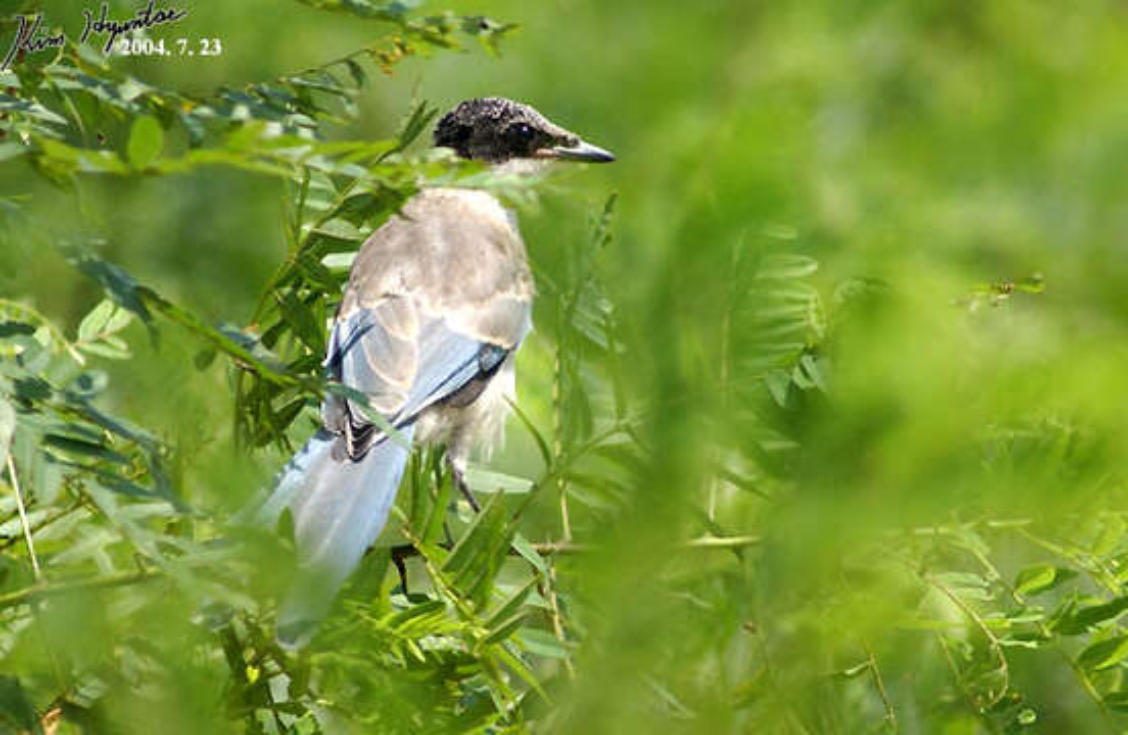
Estimate the camera's range to the bird at (x=417, y=352). Approx. 89.8 centimetres
Need depth of the point at (x=250, y=35) from the camera. Approx. 97.0 centimetres
Need depth of the point at (x=738, y=256) from the camera. Approx. 41.9 centimetres
Depth of the point at (x=430, y=380) from the viewer? Approx. 89.0 centimetres
Taking depth into account, what's the distance between the bird at (x=417, y=352) and the point at (x=804, y=623)? Approx. 47.9 centimetres
